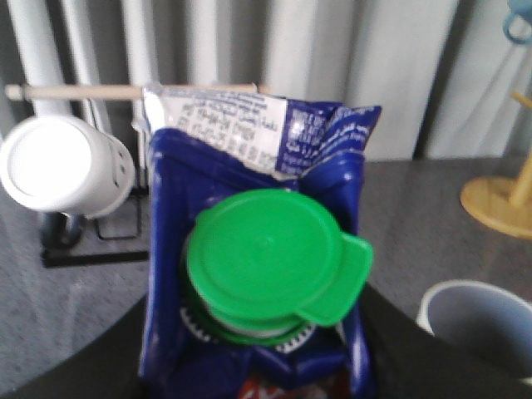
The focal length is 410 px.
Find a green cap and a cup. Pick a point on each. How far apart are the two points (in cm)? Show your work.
Green cap: pixel (274, 265), depth ~ 7.2 cm
Cup: pixel (63, 166), depth ~ 34.5 cm
Gap in the image plane ~ 17.4 cm
Depth gap = 34.5 - 7.2 = 27.3 cm
Total distance = sqrt(gap in the image plane**2 + depth gap**2) = sqrt(17.4**2 + 27.3**2) = 32.4 cm
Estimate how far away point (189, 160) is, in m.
0.08
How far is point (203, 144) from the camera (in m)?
0.08
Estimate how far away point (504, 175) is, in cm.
60.6
